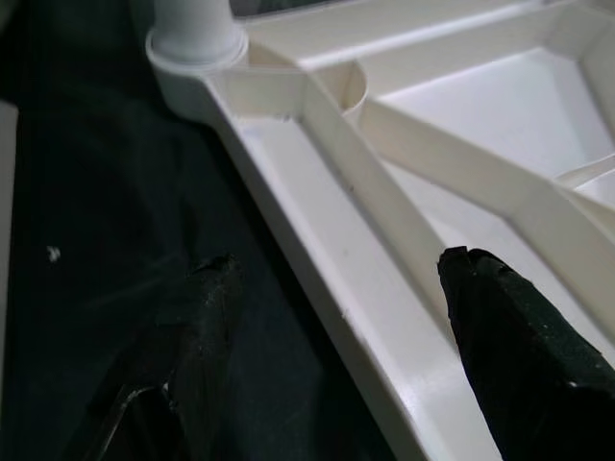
pixel (263, 37) or pixel (268, 333) nearer to camera
(A) pixel (263, 37)
(B) pixel (268, 333)
Answer: B
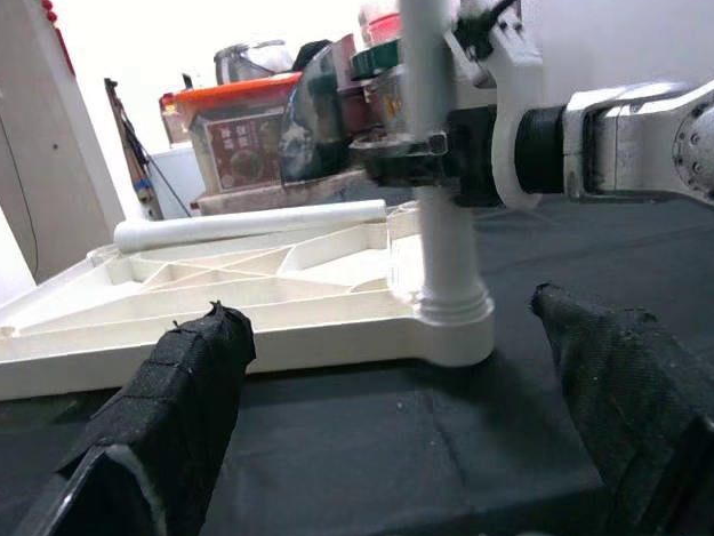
pixel (649, 413) or pixel (354, 468) nearer to camera
(A) pixel (649, 413)
(B) pixel (354, 468)
Answer: A
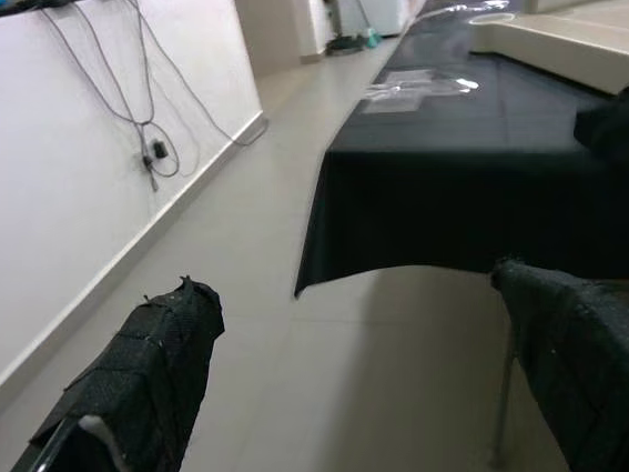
pixel (587, 367) or pixel (580, 133) nearer to camera
(A) pixel (580, 133)
(B) pixel (587, 367)
Answer: B
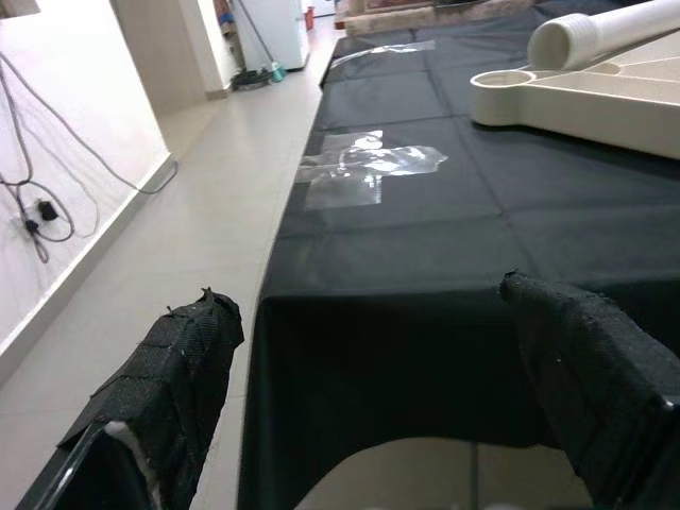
pixel (628, 325) or pixel (653, 235) nearer to camera
(A) pixel (628, 325)
(B) pixel (653, 235)
Answer: A
